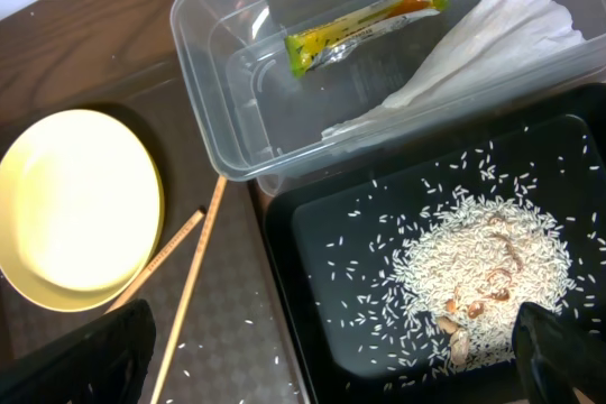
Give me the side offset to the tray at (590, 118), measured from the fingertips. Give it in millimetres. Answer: 197 mm right
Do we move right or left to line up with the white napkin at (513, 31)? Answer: right
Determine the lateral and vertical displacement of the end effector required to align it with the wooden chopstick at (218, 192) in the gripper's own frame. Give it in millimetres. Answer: 102 mm left; 59 mm down
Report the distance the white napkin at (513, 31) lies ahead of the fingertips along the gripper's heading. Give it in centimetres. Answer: 23.5 cm
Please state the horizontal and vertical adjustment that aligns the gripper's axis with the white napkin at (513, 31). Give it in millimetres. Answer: 140 mm right; 74 mm up
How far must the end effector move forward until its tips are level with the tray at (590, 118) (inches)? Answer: 8.1 in
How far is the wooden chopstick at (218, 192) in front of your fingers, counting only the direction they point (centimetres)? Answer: 23.0 cm
